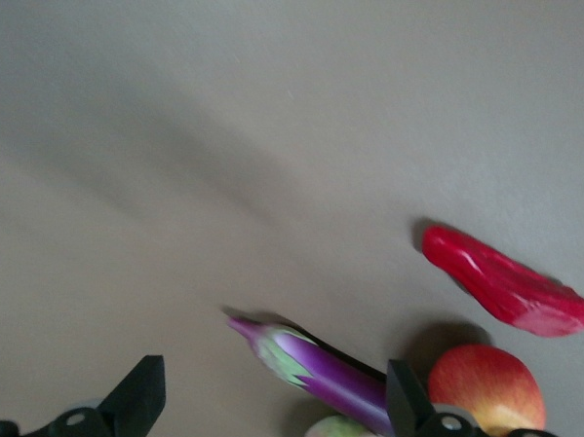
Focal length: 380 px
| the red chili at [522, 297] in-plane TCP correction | Right: 163 millimetres, up: 13 millimetres. |
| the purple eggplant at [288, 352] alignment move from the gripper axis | Right: 1 millimetre, down: 36 millimetres. |
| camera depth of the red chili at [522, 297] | 258 millimetres. |
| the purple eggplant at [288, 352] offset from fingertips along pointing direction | 121 millimetres. |
